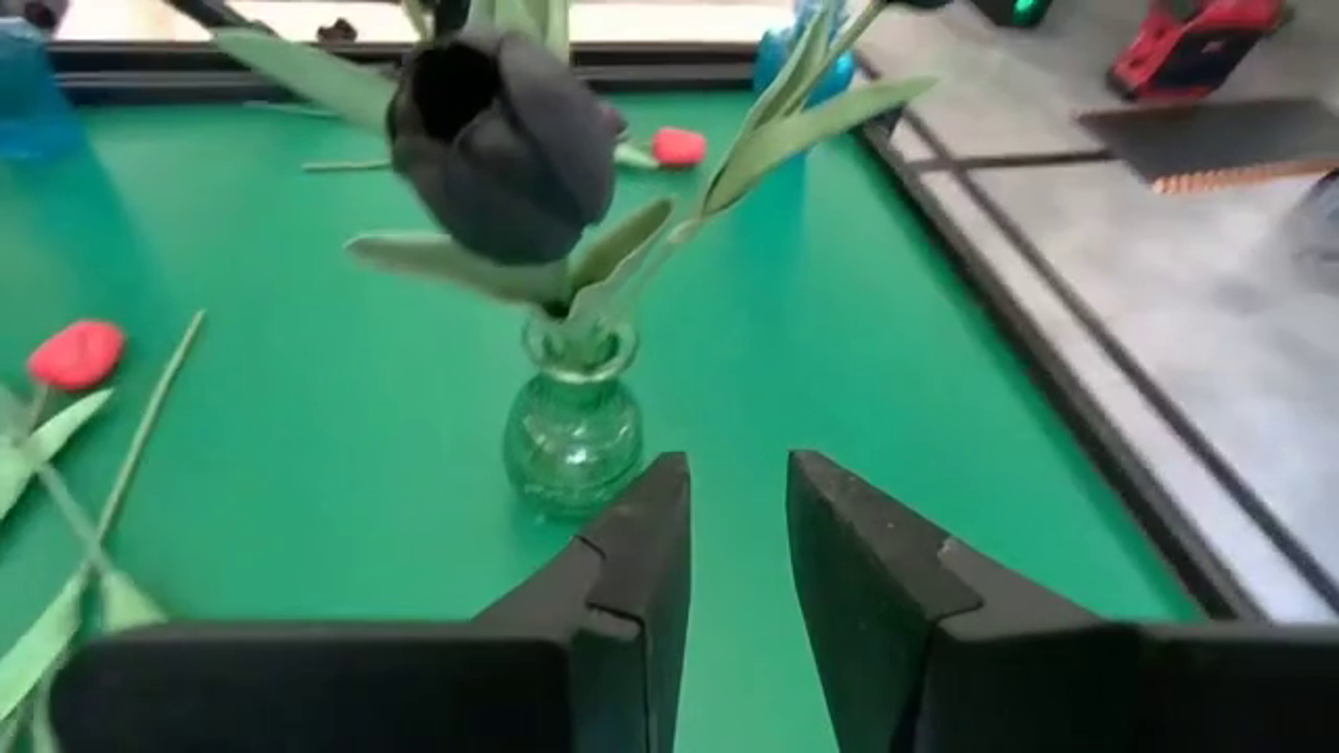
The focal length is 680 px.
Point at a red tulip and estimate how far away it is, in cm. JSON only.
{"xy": [76, 356], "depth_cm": 38.4}
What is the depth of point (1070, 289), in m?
2.003
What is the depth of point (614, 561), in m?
0.069
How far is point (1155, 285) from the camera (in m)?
2.078
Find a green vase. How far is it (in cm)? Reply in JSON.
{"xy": [574, 421], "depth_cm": 32.2}
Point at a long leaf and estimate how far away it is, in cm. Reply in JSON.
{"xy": [350, 90], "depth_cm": 19.1}
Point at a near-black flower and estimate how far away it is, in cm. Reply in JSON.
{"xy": [498, 128], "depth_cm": 9.5}
